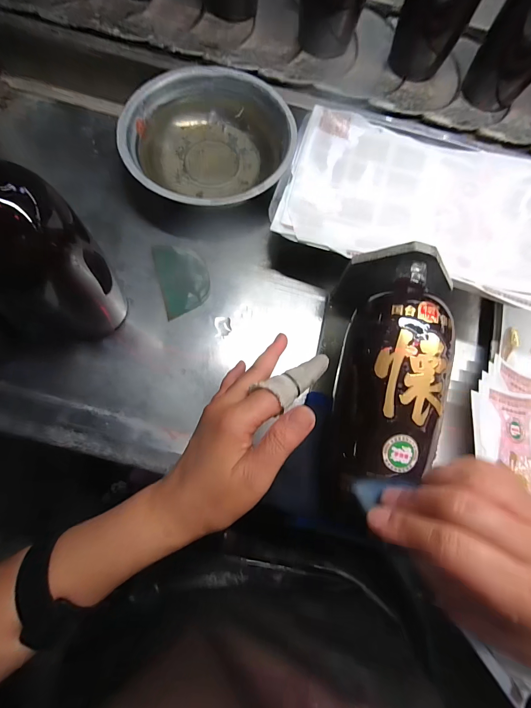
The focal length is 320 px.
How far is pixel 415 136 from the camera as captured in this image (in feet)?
1.303

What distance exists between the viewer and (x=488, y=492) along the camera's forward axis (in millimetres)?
173

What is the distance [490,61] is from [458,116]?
6.5 centimetres

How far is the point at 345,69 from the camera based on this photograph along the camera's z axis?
46.8 cm

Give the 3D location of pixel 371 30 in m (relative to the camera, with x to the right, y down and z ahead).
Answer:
(0.162, -0.492, 0.494)

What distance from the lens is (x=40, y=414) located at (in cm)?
33.3

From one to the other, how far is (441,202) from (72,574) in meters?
0.489

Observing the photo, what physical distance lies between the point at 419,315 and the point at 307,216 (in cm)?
18.3

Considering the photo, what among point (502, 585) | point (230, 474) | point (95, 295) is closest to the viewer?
point (502, 585)

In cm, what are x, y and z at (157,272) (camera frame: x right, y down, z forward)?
(-13.1, -9.8, 39.1)

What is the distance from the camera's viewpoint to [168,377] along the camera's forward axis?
0.359m

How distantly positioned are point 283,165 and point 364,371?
27.0 cm

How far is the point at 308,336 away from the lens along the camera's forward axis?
38.5 cm

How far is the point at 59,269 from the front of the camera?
0.272 m

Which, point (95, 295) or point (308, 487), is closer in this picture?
point (308, 487)

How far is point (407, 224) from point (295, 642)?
0.403 meters

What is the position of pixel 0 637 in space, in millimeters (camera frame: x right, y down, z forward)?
(-170, 183, 209)

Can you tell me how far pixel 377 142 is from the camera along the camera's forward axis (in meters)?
0.393

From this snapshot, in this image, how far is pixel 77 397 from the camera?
1.133 feet

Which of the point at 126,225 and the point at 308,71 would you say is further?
the point at 308,71

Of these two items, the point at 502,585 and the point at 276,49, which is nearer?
the point at 502,585

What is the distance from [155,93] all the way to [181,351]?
1.088 ft

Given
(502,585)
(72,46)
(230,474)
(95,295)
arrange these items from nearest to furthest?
1. (502,585)
2. (230,474)
3. (95,295)
4. (72,46)
